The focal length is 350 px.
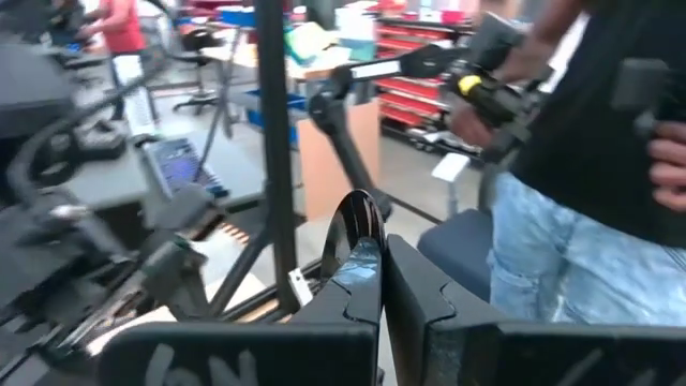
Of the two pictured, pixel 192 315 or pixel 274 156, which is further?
pixel 274 156

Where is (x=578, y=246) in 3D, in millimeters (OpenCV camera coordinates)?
(463, 99, 686)

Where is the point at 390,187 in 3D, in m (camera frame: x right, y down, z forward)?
(0.380, -0.078, 2.947)

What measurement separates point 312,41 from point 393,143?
175.8 cm

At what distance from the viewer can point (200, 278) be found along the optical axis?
0.23 metres

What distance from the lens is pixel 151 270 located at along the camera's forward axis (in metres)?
0.21

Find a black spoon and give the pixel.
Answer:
[354,227]

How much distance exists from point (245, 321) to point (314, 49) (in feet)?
6.63

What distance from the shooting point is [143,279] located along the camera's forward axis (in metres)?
0.21

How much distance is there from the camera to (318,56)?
232.4 centimetres

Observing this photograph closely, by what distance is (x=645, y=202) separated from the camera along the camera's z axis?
58.1 centimetres

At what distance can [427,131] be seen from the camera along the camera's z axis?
3.54 m

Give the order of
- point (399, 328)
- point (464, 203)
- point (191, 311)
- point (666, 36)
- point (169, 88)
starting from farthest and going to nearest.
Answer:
1. point (169, 88)
2. point (464, 203)
3. point (666, 36)
4. point (191, 311)
5. point (399, 328)

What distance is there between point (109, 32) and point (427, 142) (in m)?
3.16

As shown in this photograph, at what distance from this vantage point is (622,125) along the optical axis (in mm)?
557

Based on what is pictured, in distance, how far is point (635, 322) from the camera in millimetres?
634

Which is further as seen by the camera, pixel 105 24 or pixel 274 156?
pixel 105 24

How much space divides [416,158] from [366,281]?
3.51 meters
